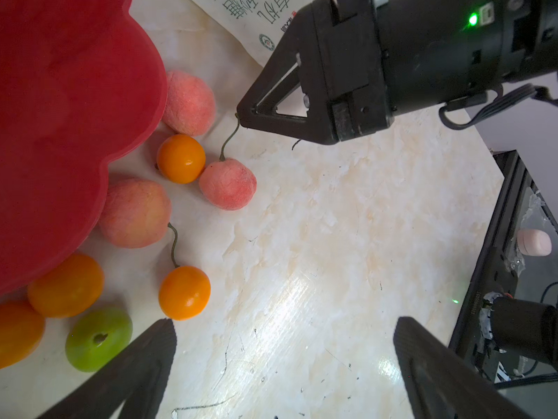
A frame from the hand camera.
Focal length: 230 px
Input: In this picture, how far from the camera is the orange ball seen at (x=184, y=291)? [centimeters] Answer in JSON.
Output: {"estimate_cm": 15.4}
Input: Note to self: check how much farther the spot at (x=173, y=67) is from the camera than the green fruit seen at (x=98, y=339). [centimeters] Answer in JSON.
Output: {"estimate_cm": 6.4}
Input: From where the camera stands, is the spot at (x=213, y=169) or the spot at (x=485, y=44) closer? Answer in JSON.
Output: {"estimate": "spot at (x=485, y=44)"}
Input: Tell which is farther away: the spot at (x=40, y=406) or the spot at (x=321, y=278). Answer in JSON.
Output: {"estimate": "spot at (x=321, y=278)"}
Input: Determine whether the spot at (x=311, y=125) is positioned at a distance of less than 7 centimetres from the camera. Answer in JSON.
Output: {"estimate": false}
Input: Not the pixel distance, the real one: how far is the green fruit seen at (x=98, y=339) from the orange ball seen at (x=184, y=291)? [centimeters] Answer in JSON.
Output: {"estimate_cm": 4.6}
